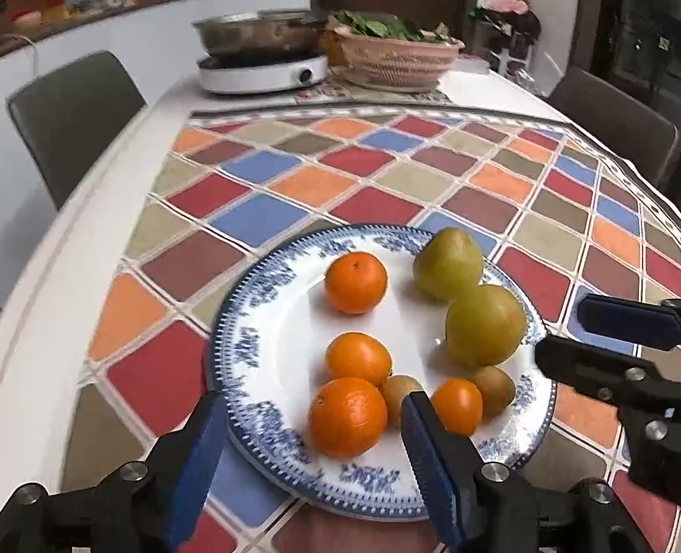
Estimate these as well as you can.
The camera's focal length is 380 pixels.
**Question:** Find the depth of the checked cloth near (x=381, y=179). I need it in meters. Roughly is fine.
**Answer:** 0.39 meters.

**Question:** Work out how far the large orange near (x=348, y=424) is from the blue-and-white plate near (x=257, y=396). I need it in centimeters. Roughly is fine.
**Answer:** 6 centimeters.

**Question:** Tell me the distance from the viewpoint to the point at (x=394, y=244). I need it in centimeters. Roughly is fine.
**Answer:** 29 centimeters.

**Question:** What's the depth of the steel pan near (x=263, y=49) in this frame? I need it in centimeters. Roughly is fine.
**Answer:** 56 centimeters.

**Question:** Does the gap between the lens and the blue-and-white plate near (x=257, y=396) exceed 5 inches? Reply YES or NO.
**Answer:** YES.

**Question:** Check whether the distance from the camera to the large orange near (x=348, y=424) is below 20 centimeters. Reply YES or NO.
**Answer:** YES.

